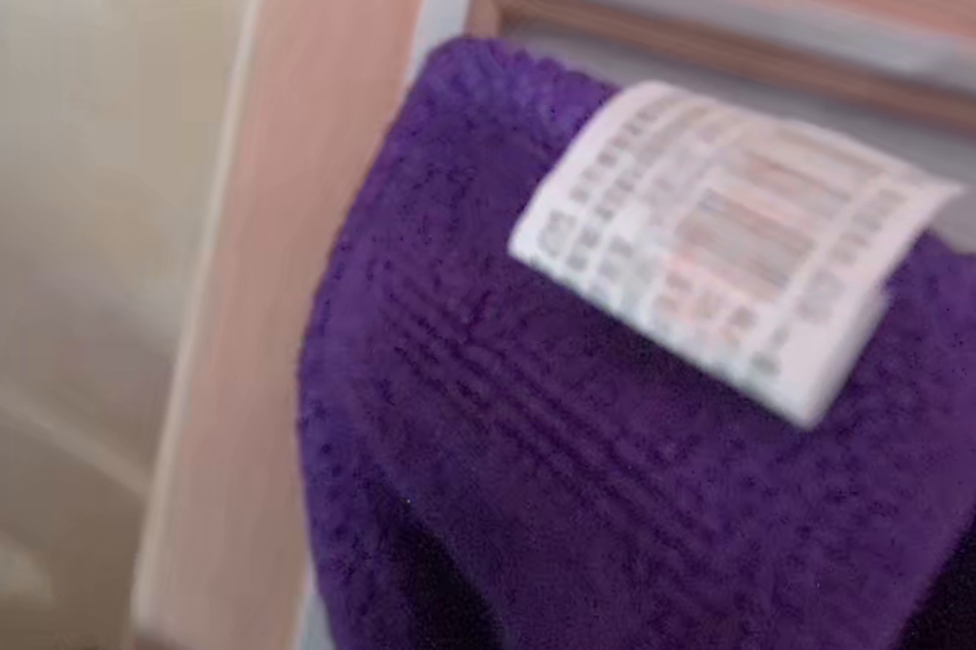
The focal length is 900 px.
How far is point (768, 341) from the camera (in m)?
0.062
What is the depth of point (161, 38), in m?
0.113
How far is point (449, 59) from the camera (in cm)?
8.5
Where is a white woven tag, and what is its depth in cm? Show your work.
Pixel: (731, 249)
Edge pixels: (582, 131), (883, 310)
Apparent size = sqrt((883 - 582)**2 + (310 - 131)**2) = 350 px
Actual size ~ 2.6 cm
Depth = focal length * actual size / apparent size = 900 * 2.6 / 350 = 6.7 cm
